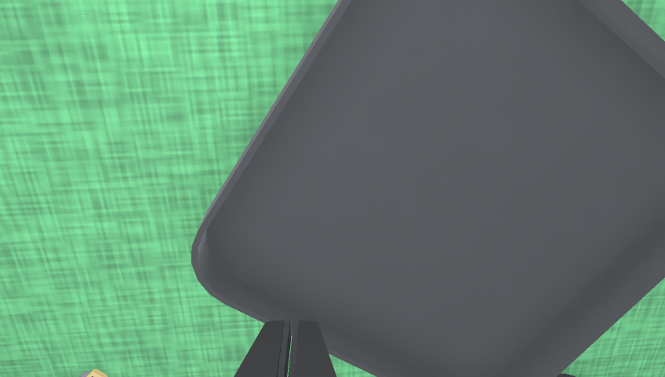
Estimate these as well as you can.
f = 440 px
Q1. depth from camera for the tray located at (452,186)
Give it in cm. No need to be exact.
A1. About 30cm from the camera.

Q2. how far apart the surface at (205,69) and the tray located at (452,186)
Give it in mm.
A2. ~181mm

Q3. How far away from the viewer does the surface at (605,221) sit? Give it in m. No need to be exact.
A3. That's 0.32m.

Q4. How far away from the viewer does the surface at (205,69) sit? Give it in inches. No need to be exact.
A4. The surface at (205,69) sits about 10in away.

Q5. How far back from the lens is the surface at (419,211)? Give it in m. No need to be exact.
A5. Estimated at 0.31m.

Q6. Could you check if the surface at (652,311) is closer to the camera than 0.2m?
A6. no

